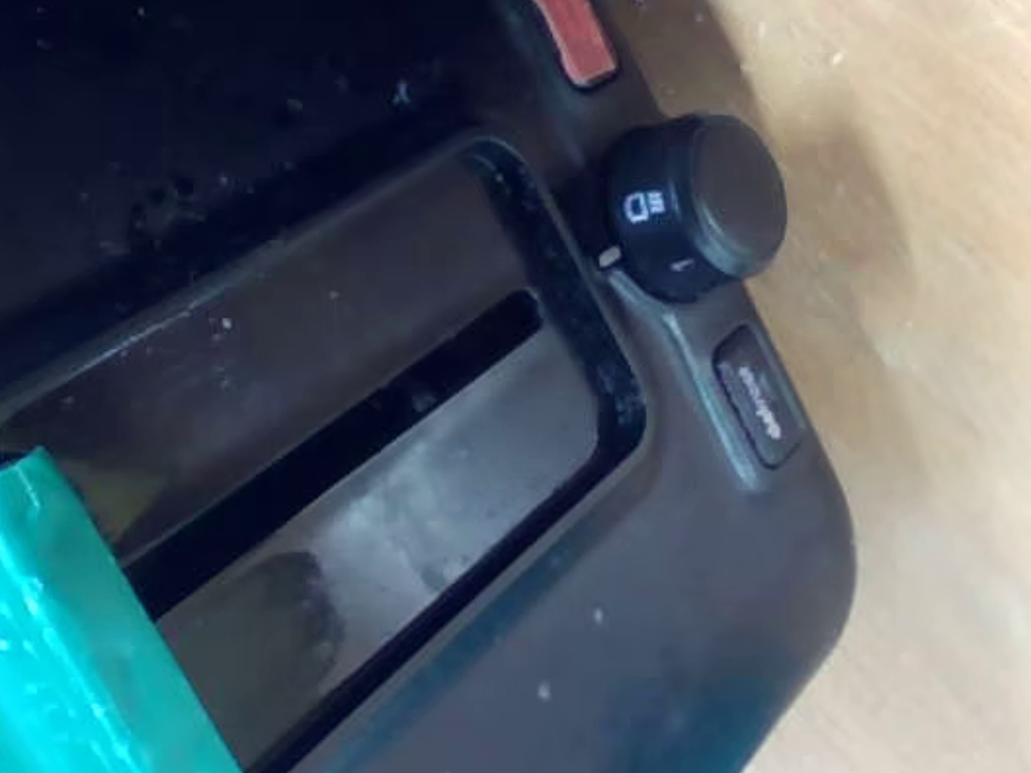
(1) To make the centring error on the black dial worse, should the camera be rotated right or left? Format: JSON
Solution: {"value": "left"}
(2) Suppose someone pokes the black dial so it slides right in the picture; does it go toward the centre or away from the centre of the frame? Format: JSON
Solution: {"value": "away from the centre"}
(3) Does the right side of the frame lie nearer to the dark button at 742,364 than the left side does? Format: JSON
Solution: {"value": "yes"}
(4) Suppose the image is mirrored top-to-bottom; is the black dial then positioned lower in it than the dark button at 742,364? Format: JSON
Solution: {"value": "yes"}
